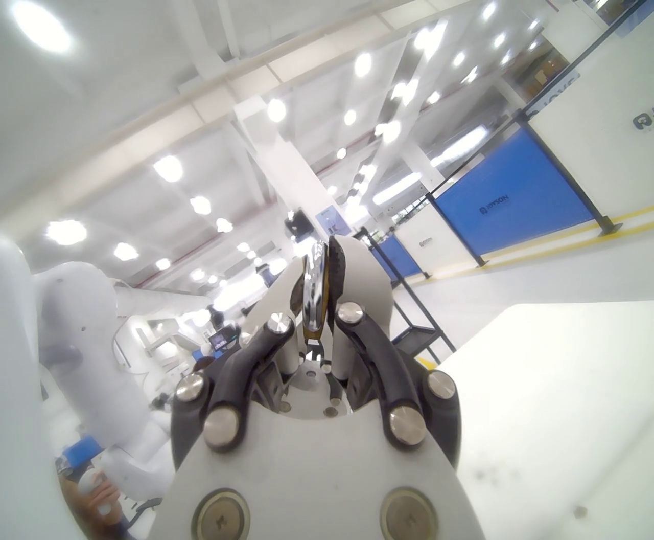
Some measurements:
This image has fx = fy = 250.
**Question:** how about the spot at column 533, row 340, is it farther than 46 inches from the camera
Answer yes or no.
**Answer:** no

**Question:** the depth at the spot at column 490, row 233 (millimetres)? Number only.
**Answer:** 2766

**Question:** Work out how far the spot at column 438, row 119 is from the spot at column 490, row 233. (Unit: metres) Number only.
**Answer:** 4.833

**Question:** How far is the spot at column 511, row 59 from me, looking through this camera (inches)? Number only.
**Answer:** 200.0

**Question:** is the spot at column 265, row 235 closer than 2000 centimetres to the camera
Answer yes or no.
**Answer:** yes

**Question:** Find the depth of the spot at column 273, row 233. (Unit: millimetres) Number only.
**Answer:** 6309

